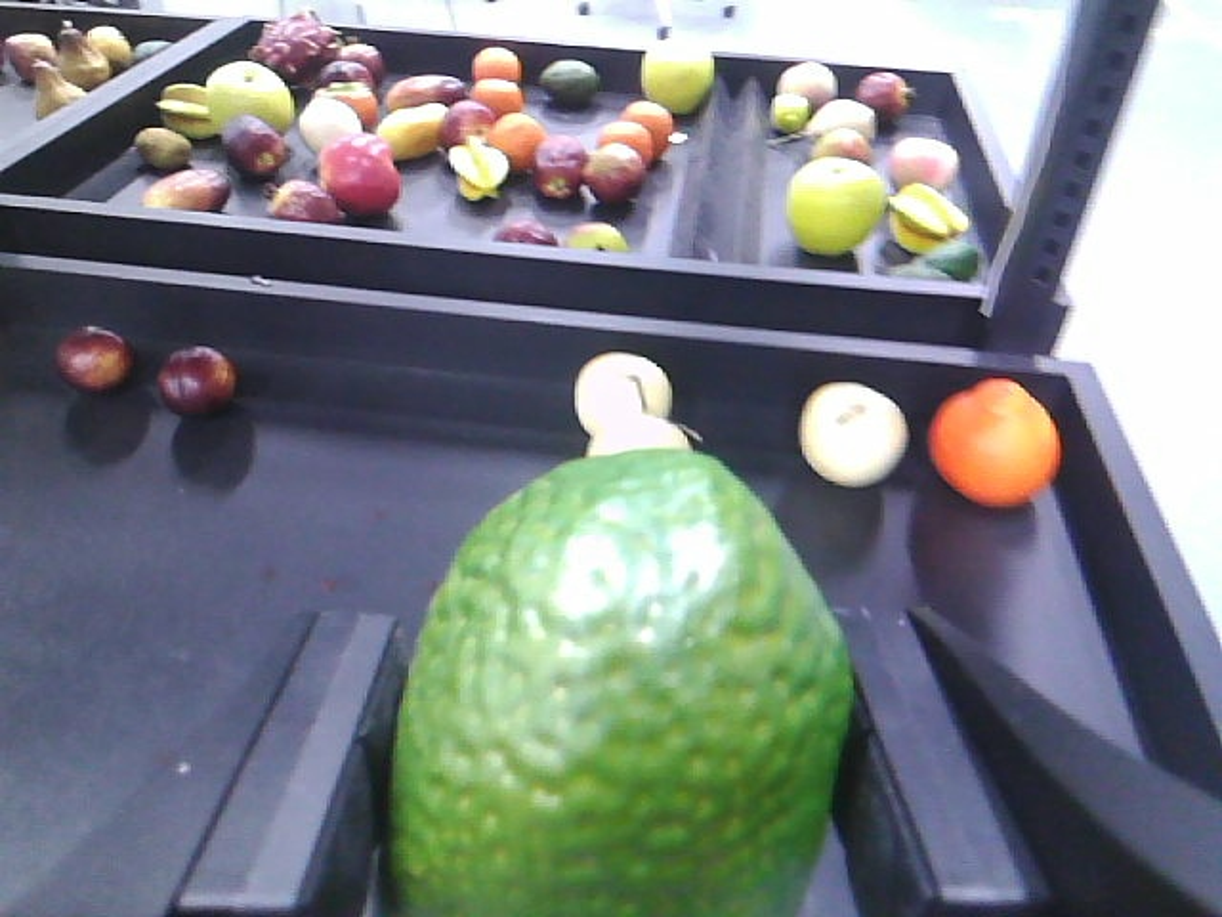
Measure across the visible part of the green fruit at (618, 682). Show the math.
Physical span ~ 5.0 cm
Edges: (409, 682), (850, 682)
Apparent span = 850 - 409 = 441 px
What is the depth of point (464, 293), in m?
1.00
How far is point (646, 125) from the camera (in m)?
1.28
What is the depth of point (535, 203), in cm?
122.4
